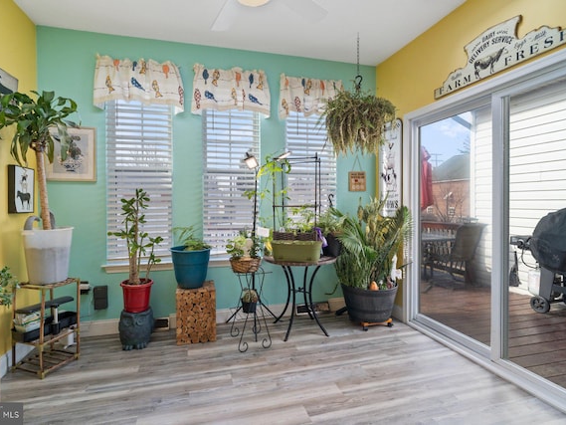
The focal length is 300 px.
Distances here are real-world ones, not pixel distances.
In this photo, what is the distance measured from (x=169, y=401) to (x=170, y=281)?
1254 millimetres

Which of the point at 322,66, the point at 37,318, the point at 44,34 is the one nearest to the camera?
the point at 37,318

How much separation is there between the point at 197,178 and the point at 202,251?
0.77 meters

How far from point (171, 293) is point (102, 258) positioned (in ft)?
2.32

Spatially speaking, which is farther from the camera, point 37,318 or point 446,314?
point 446,314

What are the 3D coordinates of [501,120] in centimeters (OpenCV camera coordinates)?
(157, -66, 223)

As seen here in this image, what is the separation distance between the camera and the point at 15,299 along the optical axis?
219 cm

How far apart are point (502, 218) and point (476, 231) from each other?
1.04ft

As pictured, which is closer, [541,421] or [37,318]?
[541,421]

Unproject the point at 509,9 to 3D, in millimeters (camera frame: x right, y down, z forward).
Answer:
(1556, -1397, 2134)

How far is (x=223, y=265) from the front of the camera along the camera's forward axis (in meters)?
3.04

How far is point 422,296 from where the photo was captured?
3108 mm

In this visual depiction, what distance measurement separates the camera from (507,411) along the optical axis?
1.83 m

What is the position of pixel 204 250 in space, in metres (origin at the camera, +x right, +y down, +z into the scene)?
(-0.69, 0.33, 2.63)

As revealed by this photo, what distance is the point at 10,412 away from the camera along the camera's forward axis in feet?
5.12

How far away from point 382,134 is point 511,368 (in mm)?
1921

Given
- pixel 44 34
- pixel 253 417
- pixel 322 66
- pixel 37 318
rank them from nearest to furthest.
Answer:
1. pixel 253 417
2. pixel 37 318
3. pixel 44 34
4. pixel 322 66

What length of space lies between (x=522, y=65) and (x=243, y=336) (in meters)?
2.96

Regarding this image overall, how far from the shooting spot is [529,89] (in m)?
2.09

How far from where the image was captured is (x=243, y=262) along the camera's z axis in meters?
2.58

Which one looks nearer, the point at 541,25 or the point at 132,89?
the point at 541,25

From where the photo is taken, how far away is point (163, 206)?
2.87m

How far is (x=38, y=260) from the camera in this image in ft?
6.84
